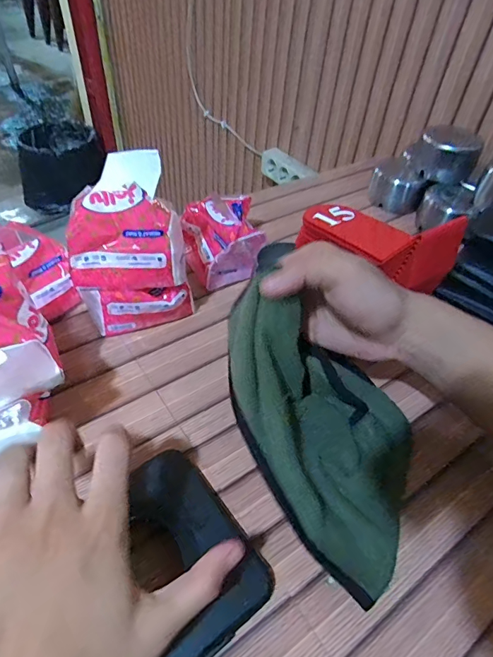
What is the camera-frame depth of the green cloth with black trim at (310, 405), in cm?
30.0
